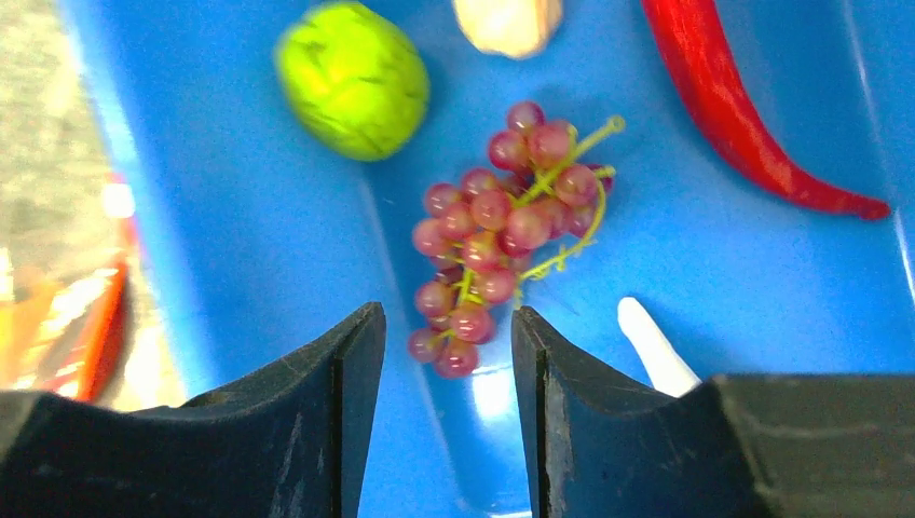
**Question:** What's the approach distance from the fingertips to the pepper at [684, 22]?
[A] 24.0 cm [B] 12.0 cm
**Answer:** [B]

**Question:** how much to nudge the hand left or right for the pepper at [684, 22]
[A] left by 9.7 cm [B] right by 9.7 cm
**Answer:** [B]

